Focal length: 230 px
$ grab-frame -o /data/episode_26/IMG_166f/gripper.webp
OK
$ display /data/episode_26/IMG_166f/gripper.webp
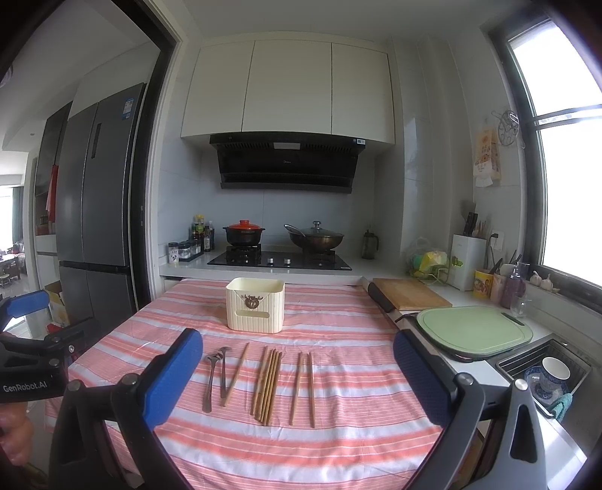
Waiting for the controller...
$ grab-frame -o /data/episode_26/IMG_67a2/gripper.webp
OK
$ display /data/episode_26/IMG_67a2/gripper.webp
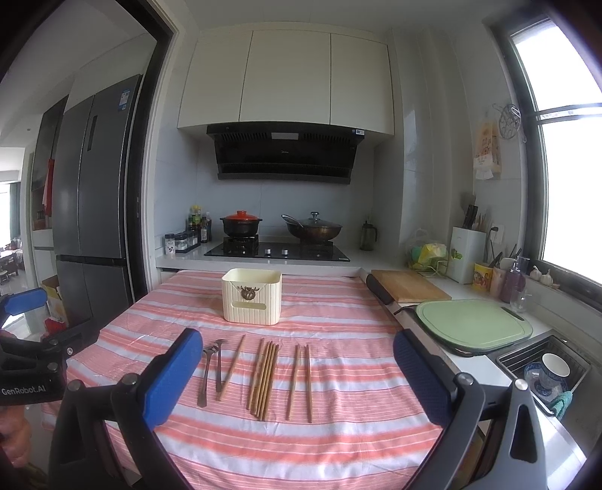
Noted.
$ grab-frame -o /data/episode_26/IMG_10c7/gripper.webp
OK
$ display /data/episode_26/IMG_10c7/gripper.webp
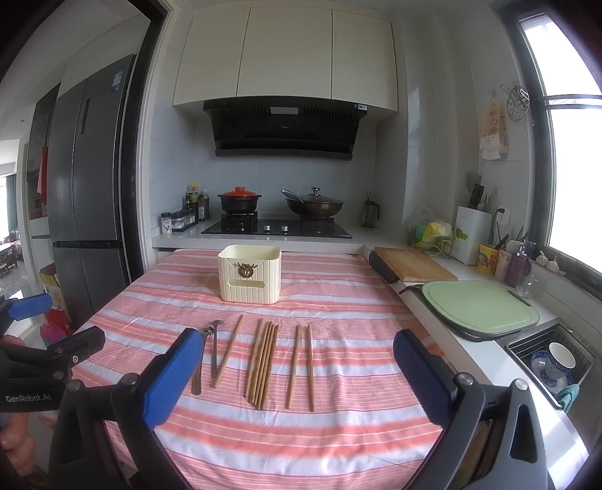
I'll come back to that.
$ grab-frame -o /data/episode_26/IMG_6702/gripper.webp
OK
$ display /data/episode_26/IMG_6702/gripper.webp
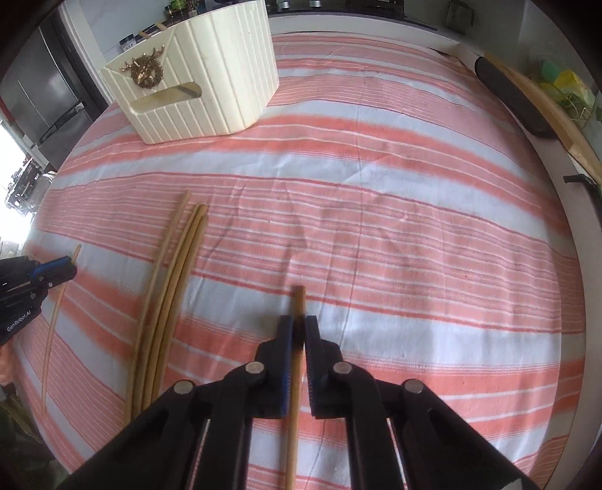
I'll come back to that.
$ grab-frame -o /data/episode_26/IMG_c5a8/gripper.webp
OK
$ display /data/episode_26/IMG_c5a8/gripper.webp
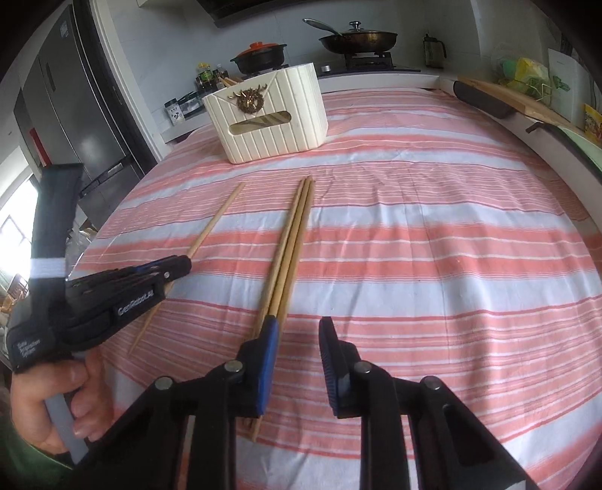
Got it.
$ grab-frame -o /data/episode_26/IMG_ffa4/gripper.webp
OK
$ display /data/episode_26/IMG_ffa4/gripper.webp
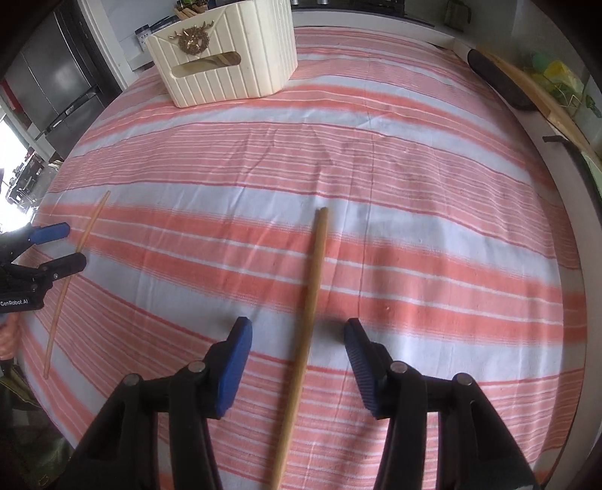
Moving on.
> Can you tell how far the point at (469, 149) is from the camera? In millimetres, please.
164 millimeters
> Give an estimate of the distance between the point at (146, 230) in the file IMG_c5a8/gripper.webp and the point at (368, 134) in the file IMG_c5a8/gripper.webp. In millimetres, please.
359 millimeters
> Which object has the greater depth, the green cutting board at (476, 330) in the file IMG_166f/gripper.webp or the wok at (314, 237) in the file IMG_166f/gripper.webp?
the wok
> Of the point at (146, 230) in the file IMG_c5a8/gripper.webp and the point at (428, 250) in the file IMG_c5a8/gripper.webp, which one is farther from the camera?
the point at (146, 230) in the file IMG_c5a8/gripper.webp
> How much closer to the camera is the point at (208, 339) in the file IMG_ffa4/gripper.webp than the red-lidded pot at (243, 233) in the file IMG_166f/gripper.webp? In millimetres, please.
1142 millimeters
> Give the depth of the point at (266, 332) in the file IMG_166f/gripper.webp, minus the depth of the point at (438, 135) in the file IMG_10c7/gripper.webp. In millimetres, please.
-295 millimeters
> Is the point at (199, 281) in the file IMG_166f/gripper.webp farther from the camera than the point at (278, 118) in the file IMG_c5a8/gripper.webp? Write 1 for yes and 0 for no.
1
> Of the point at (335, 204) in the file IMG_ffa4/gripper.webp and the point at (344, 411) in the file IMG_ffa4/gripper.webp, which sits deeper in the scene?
the point at (335, 204) in the file IMG_ffa4/gripper.webp
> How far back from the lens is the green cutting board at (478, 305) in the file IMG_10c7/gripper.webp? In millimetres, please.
462 millimeters
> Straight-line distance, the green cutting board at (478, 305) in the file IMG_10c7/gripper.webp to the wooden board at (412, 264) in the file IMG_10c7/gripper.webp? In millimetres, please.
298 millimeters
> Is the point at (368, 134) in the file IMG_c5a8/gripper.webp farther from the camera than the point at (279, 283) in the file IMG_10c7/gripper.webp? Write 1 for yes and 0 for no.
0
